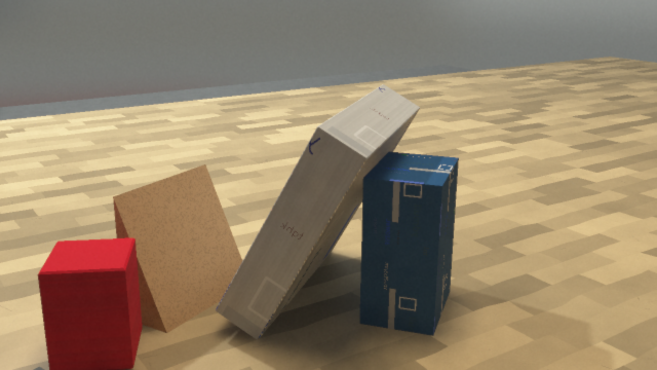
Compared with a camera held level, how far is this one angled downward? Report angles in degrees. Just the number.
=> 17
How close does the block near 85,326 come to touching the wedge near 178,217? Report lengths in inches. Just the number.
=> 0.2
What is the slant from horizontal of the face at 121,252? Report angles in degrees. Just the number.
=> 0
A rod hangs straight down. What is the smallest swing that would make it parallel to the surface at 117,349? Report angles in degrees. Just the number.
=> 0
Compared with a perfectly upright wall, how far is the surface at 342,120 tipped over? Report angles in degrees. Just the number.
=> 62
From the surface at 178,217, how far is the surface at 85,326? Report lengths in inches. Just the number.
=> 4.0
